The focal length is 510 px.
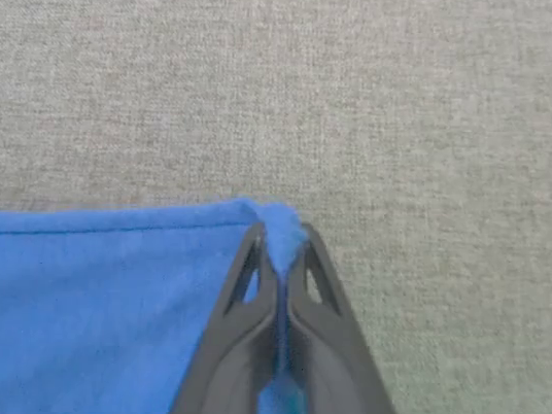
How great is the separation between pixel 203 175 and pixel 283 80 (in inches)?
1.45

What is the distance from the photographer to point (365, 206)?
142mm

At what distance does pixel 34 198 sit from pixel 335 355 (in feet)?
0.341

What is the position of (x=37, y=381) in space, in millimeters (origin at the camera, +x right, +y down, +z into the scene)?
(-56, 41, 123)

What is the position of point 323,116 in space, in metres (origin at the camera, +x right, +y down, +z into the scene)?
(0.014, -0.026, 0.146)

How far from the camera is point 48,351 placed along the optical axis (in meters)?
0.124

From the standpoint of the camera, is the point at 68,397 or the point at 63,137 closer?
the point at 68,397

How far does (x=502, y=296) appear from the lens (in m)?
0.138

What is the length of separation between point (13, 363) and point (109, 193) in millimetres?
48

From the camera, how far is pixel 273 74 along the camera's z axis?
14.9cm

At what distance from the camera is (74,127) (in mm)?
145

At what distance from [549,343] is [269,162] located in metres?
0.090

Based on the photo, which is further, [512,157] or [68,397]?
[512,157]

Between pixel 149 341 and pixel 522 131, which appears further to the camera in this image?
pixel 522 131

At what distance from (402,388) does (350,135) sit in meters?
0.069

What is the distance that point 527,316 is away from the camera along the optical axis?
0.138 m

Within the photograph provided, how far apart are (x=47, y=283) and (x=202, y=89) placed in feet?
0.219

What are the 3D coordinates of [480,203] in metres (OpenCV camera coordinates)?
(0.058, -0.001, 0.143)

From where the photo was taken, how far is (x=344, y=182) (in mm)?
143

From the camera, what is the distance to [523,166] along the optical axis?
0.145 m

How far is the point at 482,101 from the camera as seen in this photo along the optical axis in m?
0.149
